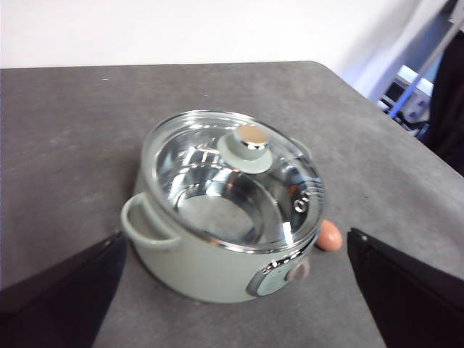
Measured along the approach axis, the fingertips are short of the lid at (237, 184) by 38 cm.
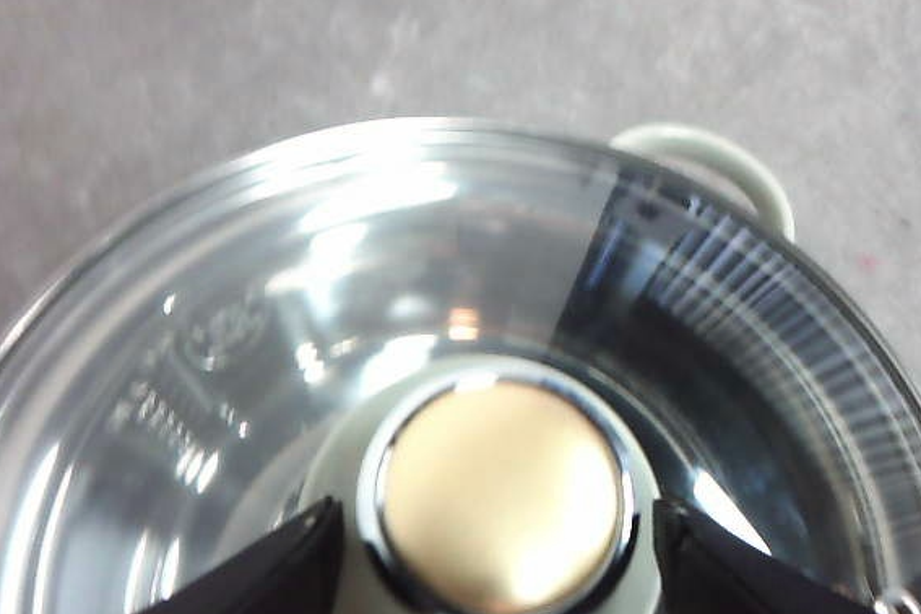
Measured along the approach axis, the fingertips are short of the lid at (278, 337) by 10 cm.
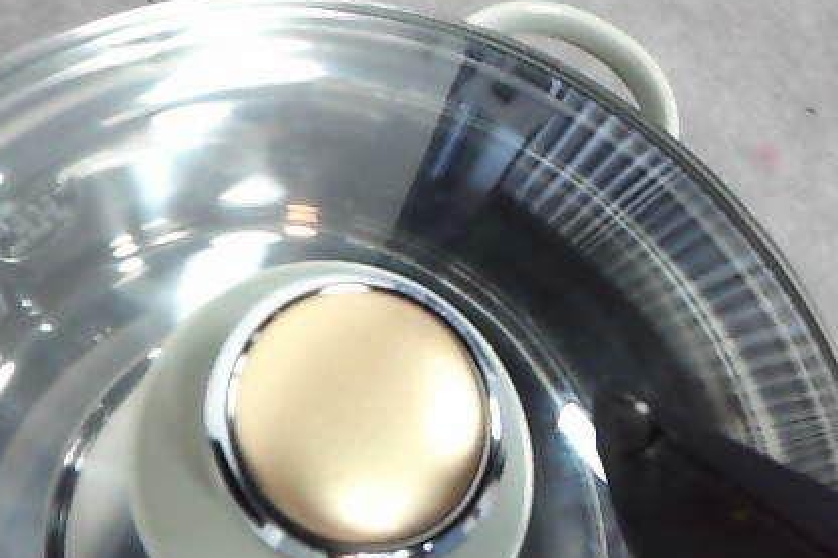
Measured along the approach axis, the fingertips are short of the pot handle at (526, 17) by 16 cm.
